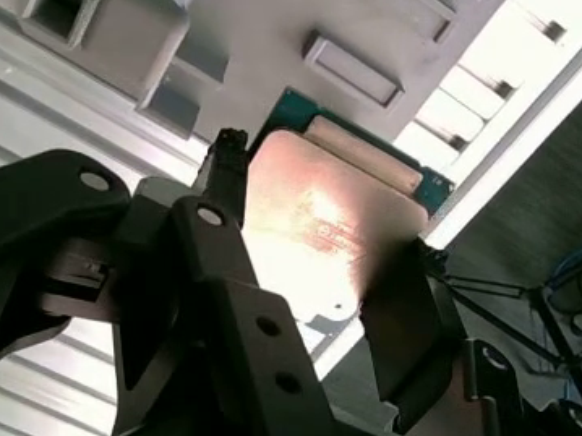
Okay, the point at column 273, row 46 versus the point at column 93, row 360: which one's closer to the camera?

That would be the point at column 273, row 46.

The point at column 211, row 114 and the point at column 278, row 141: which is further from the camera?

The farther one is the point at column 211, row 114.

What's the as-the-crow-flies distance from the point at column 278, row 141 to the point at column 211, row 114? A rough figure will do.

I get 10 inches.

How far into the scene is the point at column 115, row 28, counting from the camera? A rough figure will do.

Looks like 9 inches.

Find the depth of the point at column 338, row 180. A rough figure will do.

Maybe 6 inches.

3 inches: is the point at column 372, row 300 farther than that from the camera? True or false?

True

